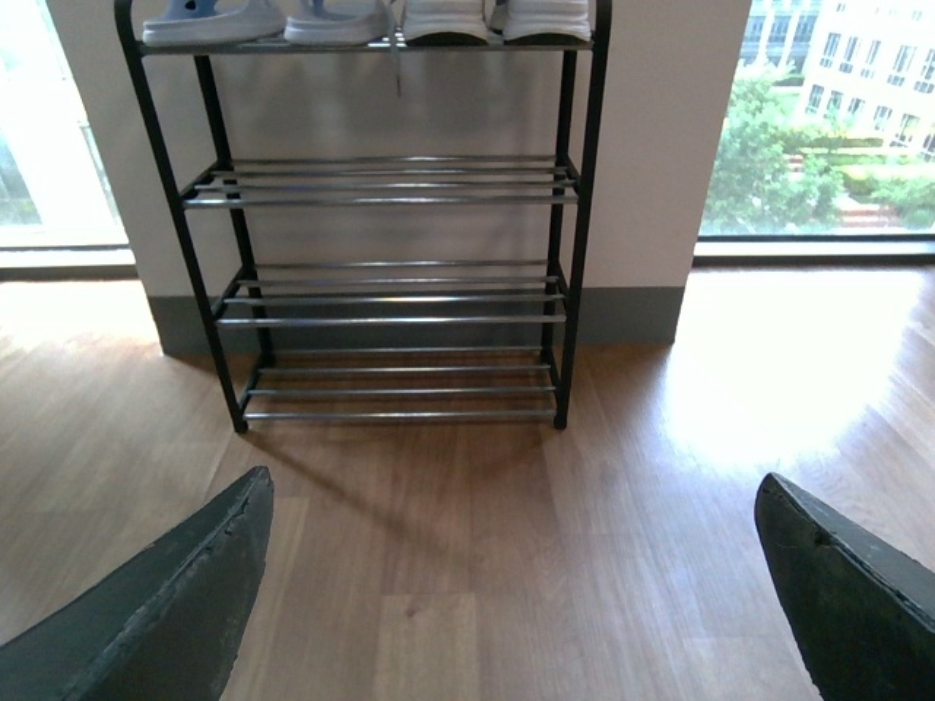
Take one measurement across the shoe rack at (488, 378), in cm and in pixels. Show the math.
Physical span: about 54.3 cm
Opposite edges: (171, 216), (590, 216)
Apparent span = 590 - 171 = 419 px
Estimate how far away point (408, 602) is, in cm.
66.2
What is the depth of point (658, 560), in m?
0.708
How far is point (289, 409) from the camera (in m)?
0.969
